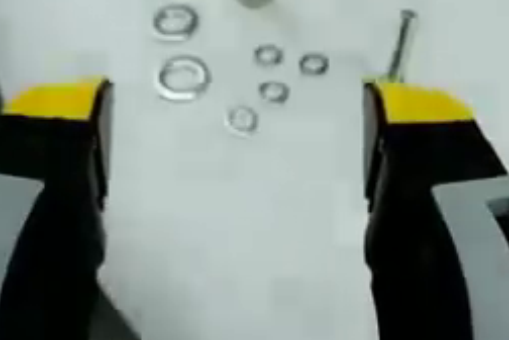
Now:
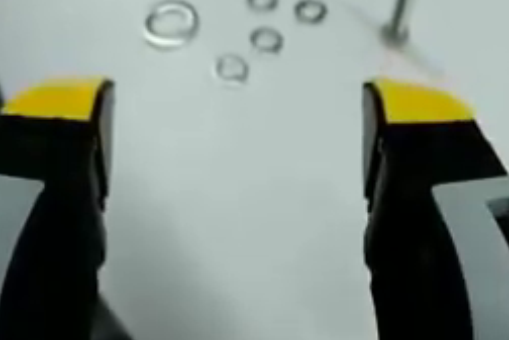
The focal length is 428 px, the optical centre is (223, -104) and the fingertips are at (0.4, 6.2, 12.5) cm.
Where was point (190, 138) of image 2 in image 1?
[203, 187]
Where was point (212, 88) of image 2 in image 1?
[223, 138]
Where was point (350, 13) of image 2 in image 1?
[350, 65]
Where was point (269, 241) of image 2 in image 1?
[279, 282]
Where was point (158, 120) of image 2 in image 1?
[172, 167]
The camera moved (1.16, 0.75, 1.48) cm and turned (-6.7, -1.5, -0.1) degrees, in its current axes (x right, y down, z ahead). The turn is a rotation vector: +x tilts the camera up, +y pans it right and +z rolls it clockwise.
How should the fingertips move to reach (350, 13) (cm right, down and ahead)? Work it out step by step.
Same point in image 1: (350, 65)
Lens distortion: too large to triangulate
Depth by eye ≈ 23.4 cm
Right of the camera ≈ 7.4 cm
Down from the camera ≈ 6.8 cm
Offset = (right, down, depth) − fingertips = (7.4, 6.8, 23.4) − (0.4, 6.2, 12.5) = (7.0, 0.6, 10.9) cm
Is that point where the fingertips would close? no
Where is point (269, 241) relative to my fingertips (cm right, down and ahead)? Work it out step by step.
Same point in image 1: (279, 282)
Lens distortion: too large to triangulate
Depth by eye ≈ 13.2 cm
Right of the camera ≈ 1.9 cm
Down from the camera ≈ 14.1 cm
Offset = (right, down, depth) − fingertips = (1.9, 14.1, 13.2) − (0.4, 6.2, 12.5) = (1.5, 7.9, 0.7) cm
Is that point where the fingertips would close? no
